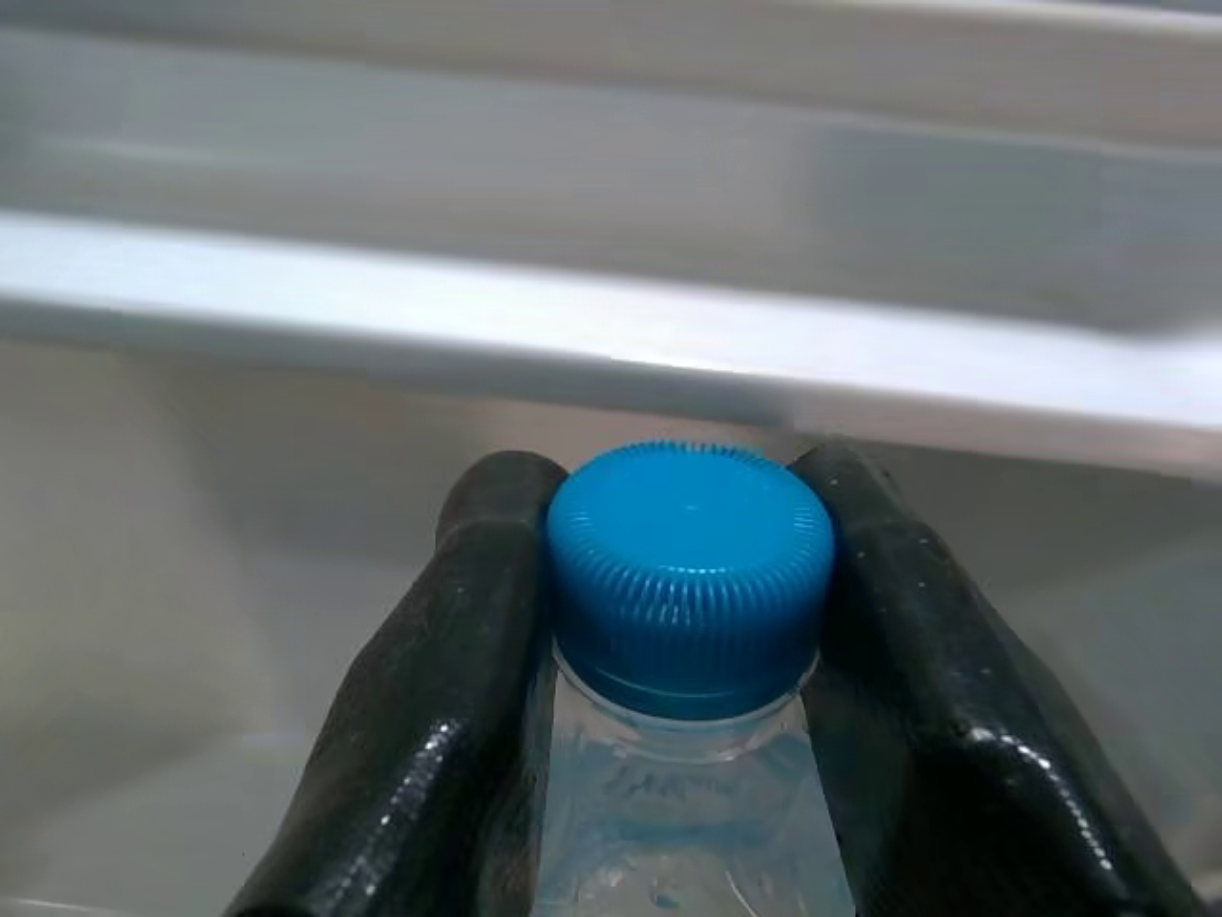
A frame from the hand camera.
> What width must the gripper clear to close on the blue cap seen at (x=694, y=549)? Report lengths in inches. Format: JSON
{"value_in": 1.0}
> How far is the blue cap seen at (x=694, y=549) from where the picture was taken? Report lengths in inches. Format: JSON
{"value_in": 2.9}
